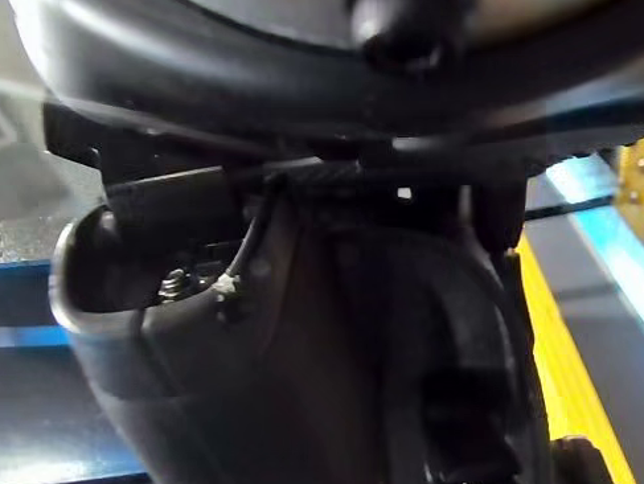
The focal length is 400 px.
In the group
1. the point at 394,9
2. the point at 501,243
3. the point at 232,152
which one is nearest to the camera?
the point at 394,9

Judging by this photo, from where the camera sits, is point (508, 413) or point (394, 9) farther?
point (508, 413)

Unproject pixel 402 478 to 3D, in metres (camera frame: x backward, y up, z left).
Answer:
(-0.088, -0.054, -0.018)

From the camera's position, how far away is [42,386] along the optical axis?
0.12m

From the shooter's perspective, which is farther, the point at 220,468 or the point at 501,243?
the point at 501,243

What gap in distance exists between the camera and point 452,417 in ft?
0.28

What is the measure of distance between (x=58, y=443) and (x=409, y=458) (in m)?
0.10

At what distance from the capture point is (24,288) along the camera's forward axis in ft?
0.36

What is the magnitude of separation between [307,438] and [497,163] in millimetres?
57

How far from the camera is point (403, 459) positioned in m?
0.09

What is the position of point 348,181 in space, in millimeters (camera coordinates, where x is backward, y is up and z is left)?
(-72, 11, -5)

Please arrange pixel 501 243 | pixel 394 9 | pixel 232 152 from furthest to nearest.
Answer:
pixel 501 243 → pixel 232 152 → pixel 394 9

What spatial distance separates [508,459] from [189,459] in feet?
0.21

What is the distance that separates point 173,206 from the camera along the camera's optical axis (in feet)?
0.23

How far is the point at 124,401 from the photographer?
0.06m

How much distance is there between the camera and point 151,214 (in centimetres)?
6.9

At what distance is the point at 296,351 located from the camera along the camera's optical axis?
0.216ft

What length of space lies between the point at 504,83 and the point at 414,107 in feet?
0.04

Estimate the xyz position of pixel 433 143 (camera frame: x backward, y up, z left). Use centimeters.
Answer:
(-6.0, 1.5, -1.7)

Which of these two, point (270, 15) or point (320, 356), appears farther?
point (320, 356)

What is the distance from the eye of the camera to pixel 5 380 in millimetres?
116

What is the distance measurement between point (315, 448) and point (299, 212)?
0.04m
